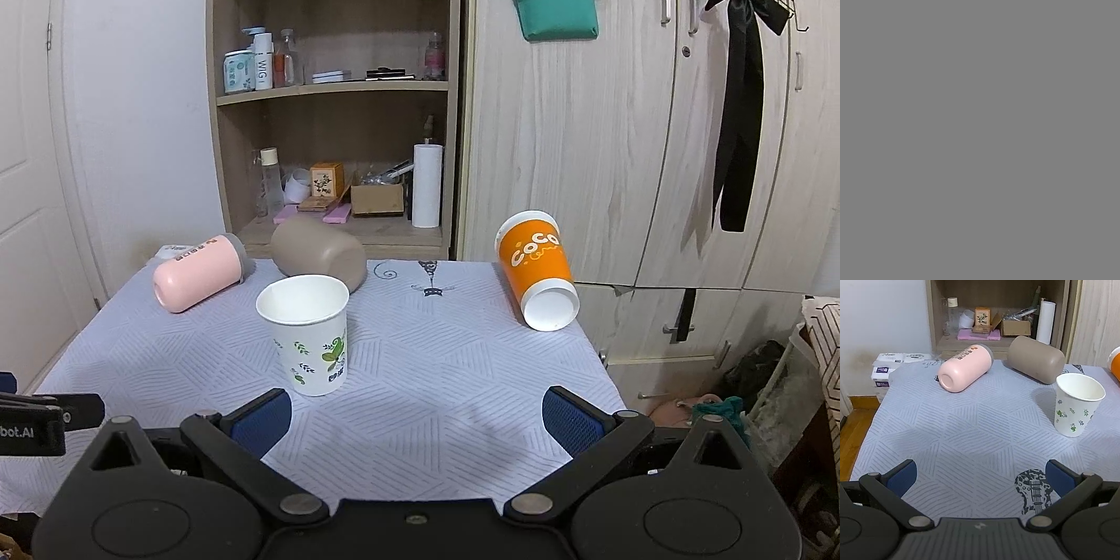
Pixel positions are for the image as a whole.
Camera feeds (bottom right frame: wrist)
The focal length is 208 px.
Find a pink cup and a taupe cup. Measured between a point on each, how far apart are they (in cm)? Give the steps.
Pink cup: pixel (965, 371), depth ≈ 35.9 cm
Taupe cup: pixel (1036, 359), depth ≈ 38.3 cm
Difference across the image ≈ 13.9 cm
Depth difference = 38.3 − 35.9 = 2.4 cm
Straight-line distance = √(difference across the image² + depth difference²) = √(13.9² + 2.4²) = 14.1 cm
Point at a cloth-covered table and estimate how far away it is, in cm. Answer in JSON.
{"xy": [971, 436], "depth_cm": 30.1}
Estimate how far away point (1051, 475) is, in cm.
12.8
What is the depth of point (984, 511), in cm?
21.2
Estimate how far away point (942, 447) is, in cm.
28.5
